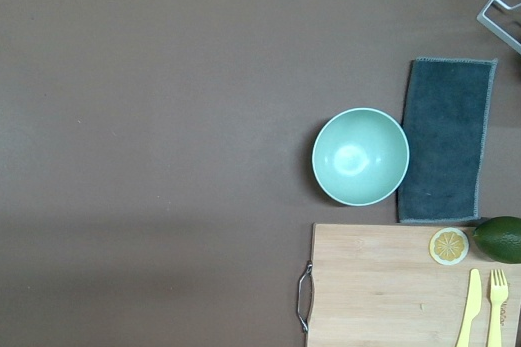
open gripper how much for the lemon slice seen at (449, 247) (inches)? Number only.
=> 2.3
